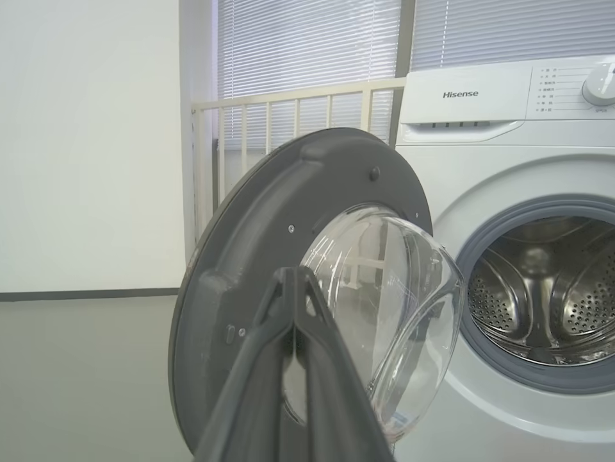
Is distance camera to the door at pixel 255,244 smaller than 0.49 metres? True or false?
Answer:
true
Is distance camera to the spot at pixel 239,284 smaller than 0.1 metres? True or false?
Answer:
false
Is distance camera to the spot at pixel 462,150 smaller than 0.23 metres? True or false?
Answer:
false
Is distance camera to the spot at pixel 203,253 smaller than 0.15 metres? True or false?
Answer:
false
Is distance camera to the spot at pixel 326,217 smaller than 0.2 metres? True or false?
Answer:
false
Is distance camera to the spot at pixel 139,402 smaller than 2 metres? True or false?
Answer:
true
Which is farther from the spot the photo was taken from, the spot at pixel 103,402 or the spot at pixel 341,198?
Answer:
the spot at pixel 103,402
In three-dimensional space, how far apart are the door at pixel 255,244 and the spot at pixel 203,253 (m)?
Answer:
0.045 metres
